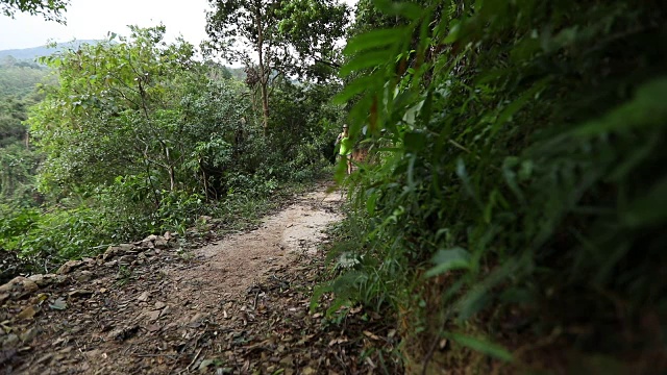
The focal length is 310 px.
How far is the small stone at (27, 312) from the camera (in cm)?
222.1
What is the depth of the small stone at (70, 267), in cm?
296.7
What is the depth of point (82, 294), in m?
2.582
